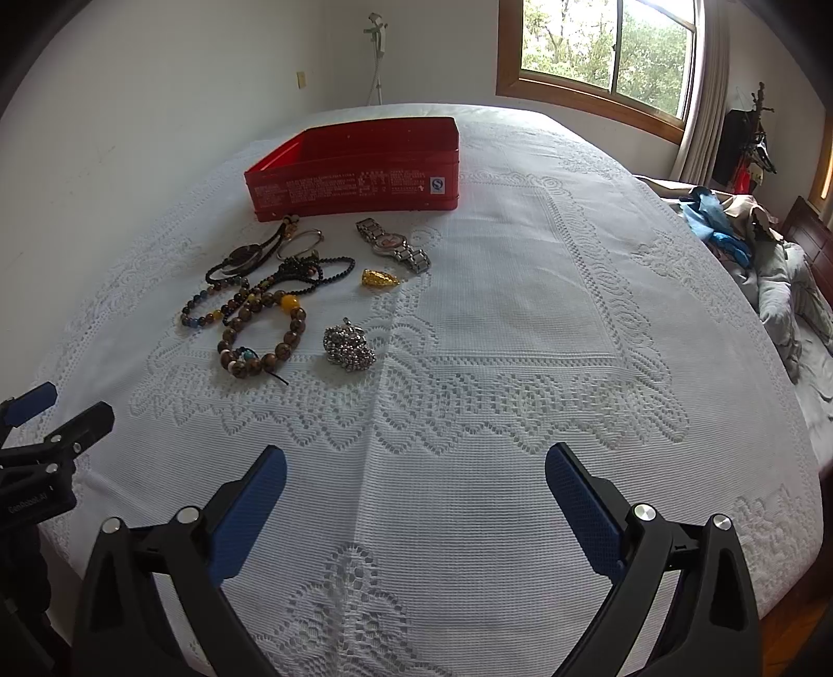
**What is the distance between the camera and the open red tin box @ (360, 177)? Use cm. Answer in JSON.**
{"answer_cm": 29.2}

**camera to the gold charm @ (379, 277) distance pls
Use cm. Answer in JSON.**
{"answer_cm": 23.8}

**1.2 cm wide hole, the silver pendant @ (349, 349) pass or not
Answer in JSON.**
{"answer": false}

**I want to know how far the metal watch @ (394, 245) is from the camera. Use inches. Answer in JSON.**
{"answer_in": 10.4}

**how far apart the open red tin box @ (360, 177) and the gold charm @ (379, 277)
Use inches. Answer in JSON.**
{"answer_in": 5.5}

